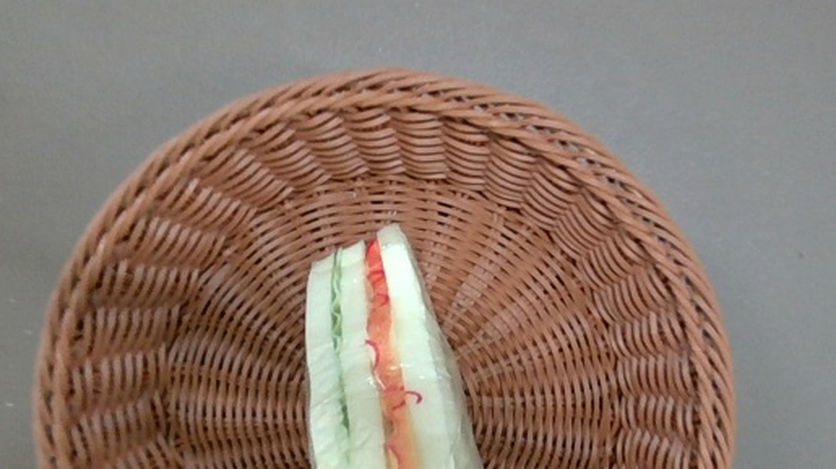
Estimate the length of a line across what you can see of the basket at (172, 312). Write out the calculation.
Actual span ≈ 28.7 cm
Edge pixels: (36, 377), (731, 377)
Span in pixels = 731 − 36 = 695 px
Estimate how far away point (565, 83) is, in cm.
30.5
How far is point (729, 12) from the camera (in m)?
0.303
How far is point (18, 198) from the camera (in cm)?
30.6
